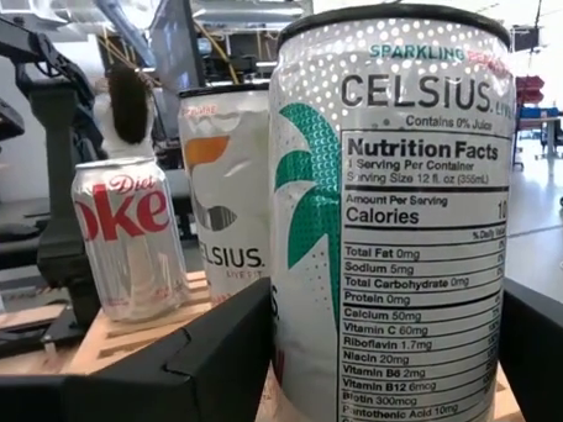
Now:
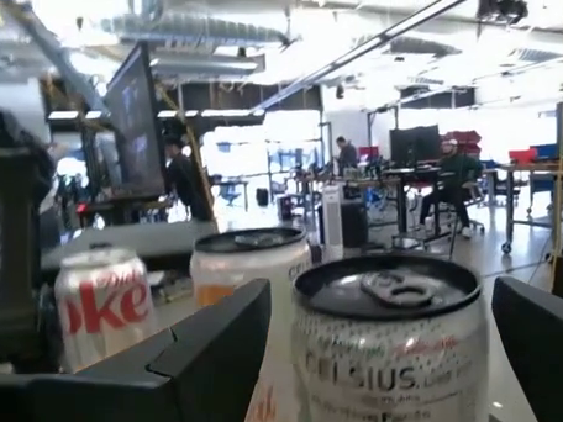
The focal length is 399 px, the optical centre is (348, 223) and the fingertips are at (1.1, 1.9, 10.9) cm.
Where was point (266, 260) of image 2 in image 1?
[262, 99]
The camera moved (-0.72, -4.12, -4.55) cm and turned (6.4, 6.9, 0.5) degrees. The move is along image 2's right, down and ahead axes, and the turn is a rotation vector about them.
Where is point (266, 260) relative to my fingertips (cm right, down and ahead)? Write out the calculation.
Same point in image 1: (262, 99)
Lens distortion: small
Corrected for the turn = (262, 99) rotated by (-6.4, -6.9, -0.5) degrees = (212, 144)
Disparity in y = 144 - 260 = -116 px
Pixels from centre = 144 - 223 = -79 px
Depth = (focal length × move down - pixels from centre × move ahead) / disparity = (399 × (-4.12) - (-79) × (-4.55)) / (-116) = (-1643.88 - 359.45) / (-116) = -2003.33 / (-116) = 17.3 cm
Right of the camera = (x - centre x) × depth / focal length = (266 - 348) × 17.3 / 399 = -3.6 cm
Down from the camera = (y - centre y) × depth / focal length = (260 - 223) × 17.3 / 399 = 1.6 cm
Offset = (right, down, depth) - fingertips = (-3.6, 1.6, 17.3) - (1.1, 1.9, 10.9) = (-4.7, -0.3, 6.4) cm
Between the fingers? no
